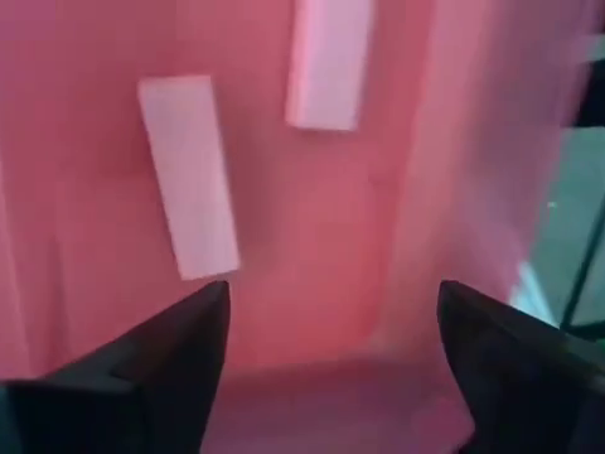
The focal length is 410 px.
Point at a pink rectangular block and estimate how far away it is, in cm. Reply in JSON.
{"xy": [178, 107], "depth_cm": 14.3}
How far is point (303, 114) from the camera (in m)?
0.166
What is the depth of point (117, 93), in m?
0.144
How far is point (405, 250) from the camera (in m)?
0.199
